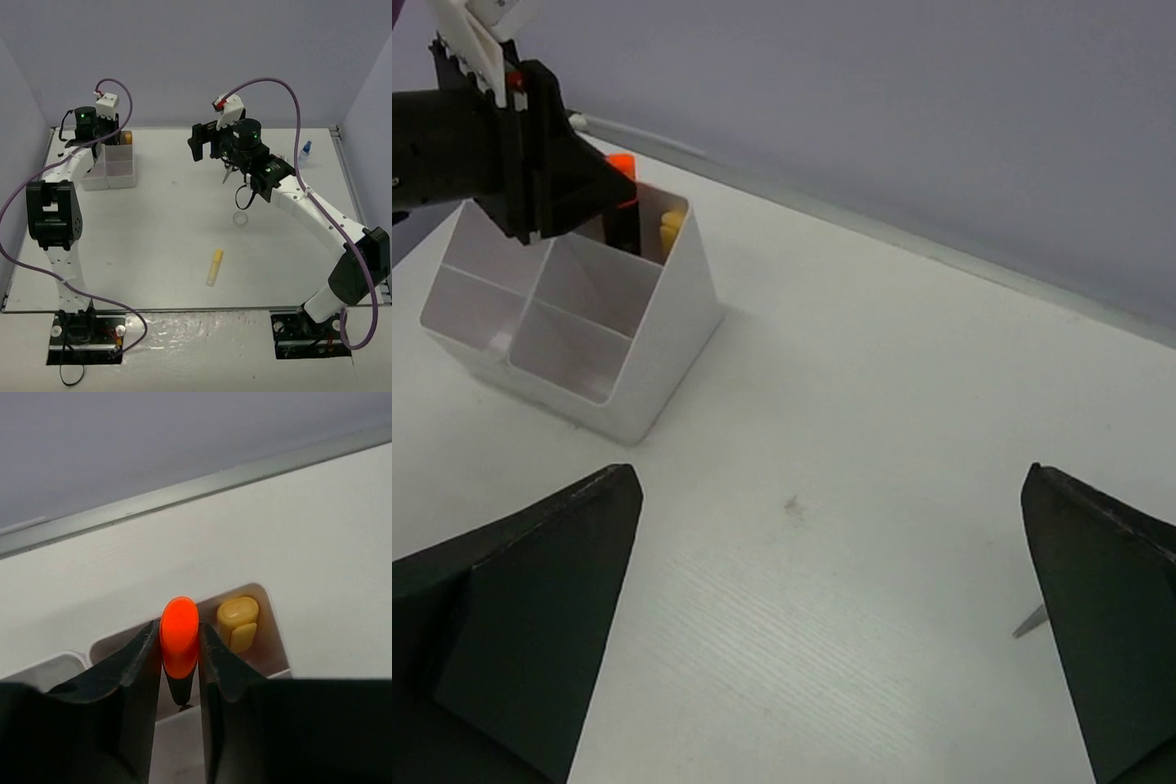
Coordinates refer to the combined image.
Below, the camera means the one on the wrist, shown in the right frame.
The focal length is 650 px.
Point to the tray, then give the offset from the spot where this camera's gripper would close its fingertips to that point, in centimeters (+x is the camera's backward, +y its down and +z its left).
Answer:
(660,351), offset (-33.6, -5.0, 10.1)

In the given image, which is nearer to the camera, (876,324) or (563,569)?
(563,569)

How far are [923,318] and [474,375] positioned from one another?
0.390 metres

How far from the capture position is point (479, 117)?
0.333m

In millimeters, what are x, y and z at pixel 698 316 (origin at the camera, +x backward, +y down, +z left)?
(-518, -60, 67)

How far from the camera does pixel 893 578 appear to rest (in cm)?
43.5

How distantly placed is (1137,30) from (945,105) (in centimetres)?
14.6

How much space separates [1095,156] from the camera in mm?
438

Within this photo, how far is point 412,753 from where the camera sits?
0.246ft

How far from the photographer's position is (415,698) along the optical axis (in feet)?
0.244

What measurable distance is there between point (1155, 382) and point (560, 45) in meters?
0.656

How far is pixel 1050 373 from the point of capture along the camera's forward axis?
495mm

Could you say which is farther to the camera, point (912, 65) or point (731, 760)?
point (912, 65)

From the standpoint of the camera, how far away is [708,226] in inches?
24.61

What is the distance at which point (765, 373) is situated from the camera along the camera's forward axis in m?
0.533

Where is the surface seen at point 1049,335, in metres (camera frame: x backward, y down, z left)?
(-0.513, -0.046, -0.217)

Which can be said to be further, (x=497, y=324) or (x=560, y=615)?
(x=497, y=324)
